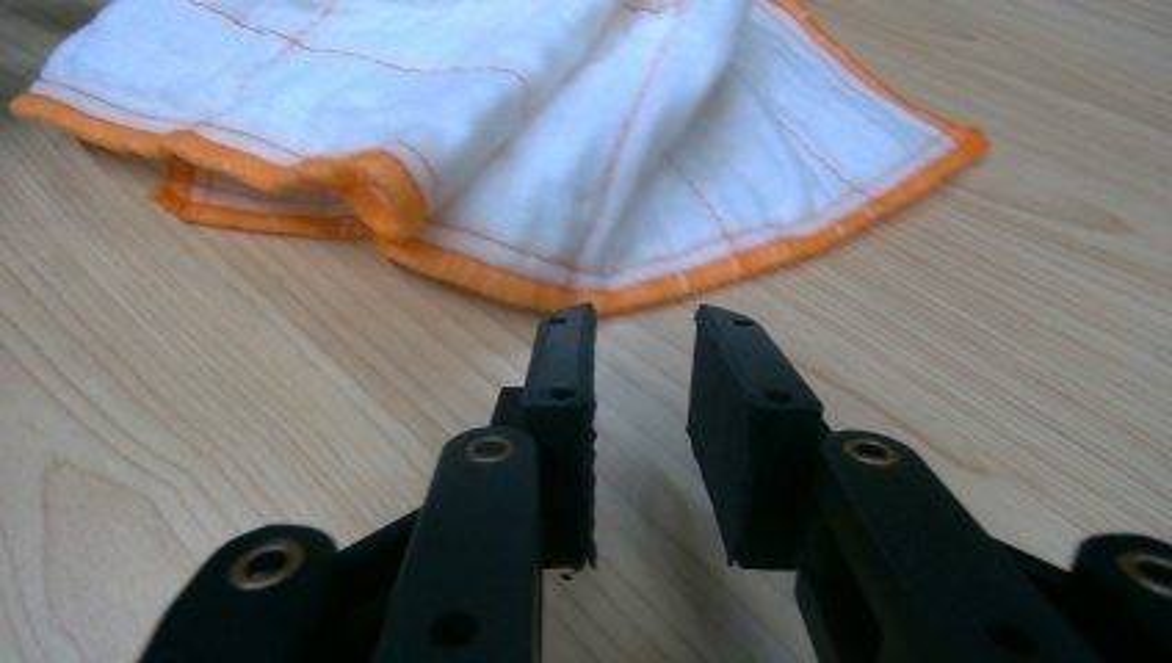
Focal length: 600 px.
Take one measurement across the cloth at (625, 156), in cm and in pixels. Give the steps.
Real size ≈ 22.5 cm
Edges: (145, 156), (977, 156)
Apparent size = 977 - 145 = 832 px
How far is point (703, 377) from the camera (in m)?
0.095
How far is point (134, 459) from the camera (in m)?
0.126
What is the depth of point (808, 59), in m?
0.204
